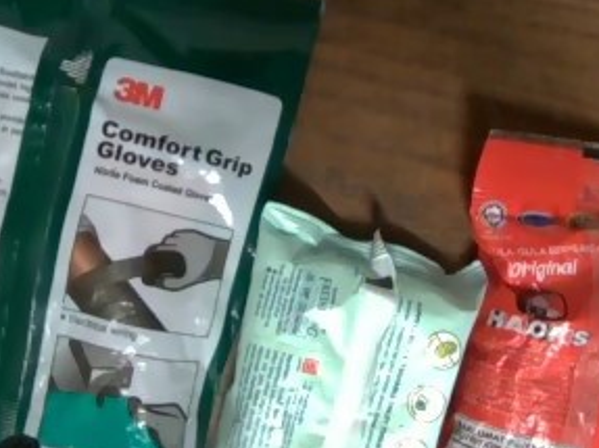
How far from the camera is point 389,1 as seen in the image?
0.248m

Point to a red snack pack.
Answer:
[597, 384]

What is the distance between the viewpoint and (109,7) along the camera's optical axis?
234 mm

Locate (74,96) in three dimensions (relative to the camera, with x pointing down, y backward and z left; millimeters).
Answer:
(-42, -228, 74)

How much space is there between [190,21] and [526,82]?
125 mm

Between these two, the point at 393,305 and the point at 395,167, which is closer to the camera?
the point at 393,305

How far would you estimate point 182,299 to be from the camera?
0.229 meters

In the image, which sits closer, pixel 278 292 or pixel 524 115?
pixel 278 292

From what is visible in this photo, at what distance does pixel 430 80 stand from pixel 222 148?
0.081 metres

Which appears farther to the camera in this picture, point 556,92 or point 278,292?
point 556,92

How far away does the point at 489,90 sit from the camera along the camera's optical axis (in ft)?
0.822

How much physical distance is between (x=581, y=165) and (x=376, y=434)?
117mm

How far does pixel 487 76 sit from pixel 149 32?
0.122 metres

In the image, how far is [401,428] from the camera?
0.742ft

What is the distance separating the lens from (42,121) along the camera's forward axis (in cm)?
22.7

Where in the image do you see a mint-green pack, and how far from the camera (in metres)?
(337, 405), 0.226 metres

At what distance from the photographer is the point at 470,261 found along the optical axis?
251 millimetres

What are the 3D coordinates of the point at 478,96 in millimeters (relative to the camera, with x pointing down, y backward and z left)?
(-47, -250, -67)

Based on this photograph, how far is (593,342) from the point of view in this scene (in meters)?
0.217
